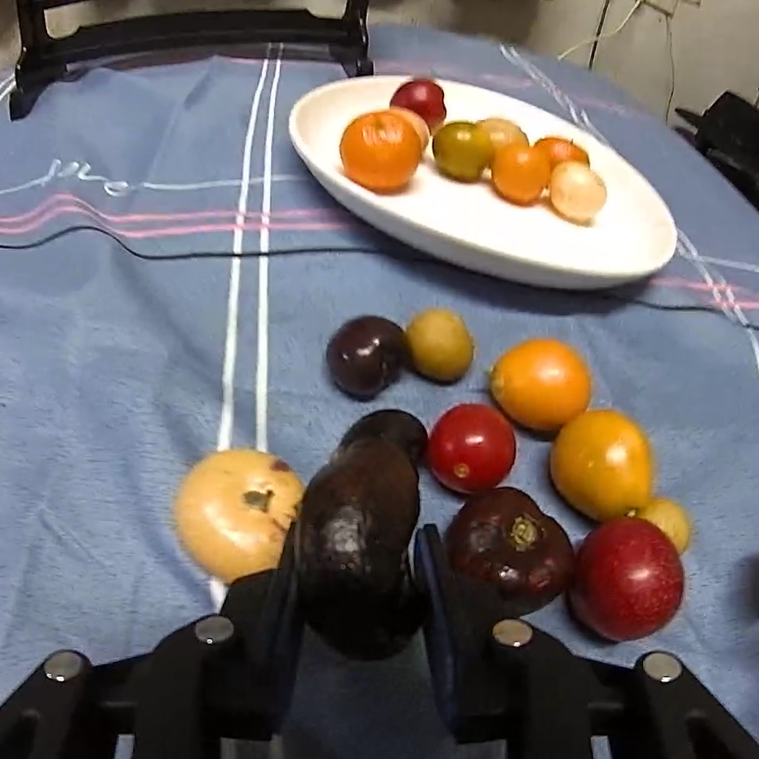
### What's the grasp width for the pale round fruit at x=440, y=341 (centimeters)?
2.5 cm

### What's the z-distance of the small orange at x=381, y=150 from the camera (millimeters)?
242 mm

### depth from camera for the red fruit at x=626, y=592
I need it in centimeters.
12.5 cm

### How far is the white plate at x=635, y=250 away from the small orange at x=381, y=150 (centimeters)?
16.4 cm

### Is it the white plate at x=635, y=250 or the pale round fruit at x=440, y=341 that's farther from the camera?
the white plate

